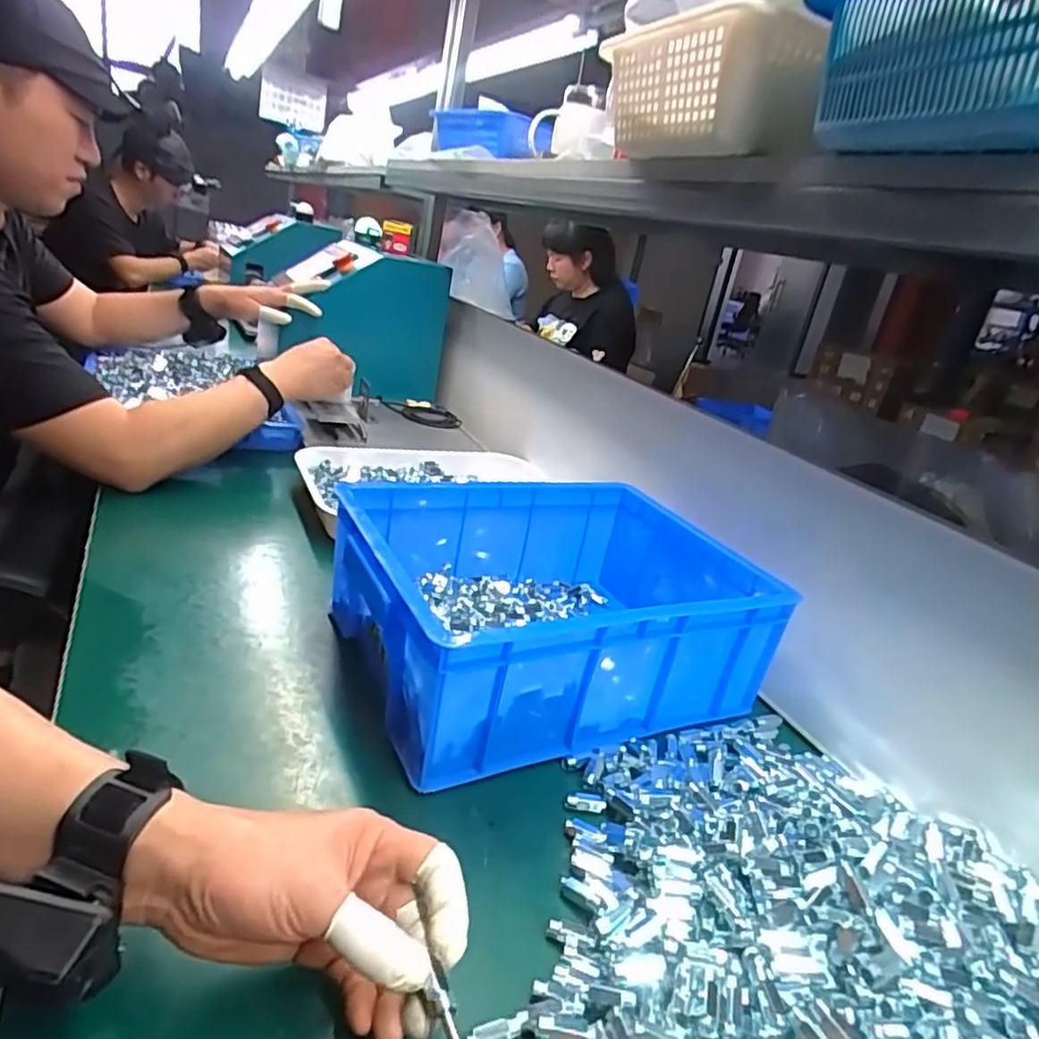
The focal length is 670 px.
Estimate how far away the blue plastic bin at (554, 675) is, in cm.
62.0
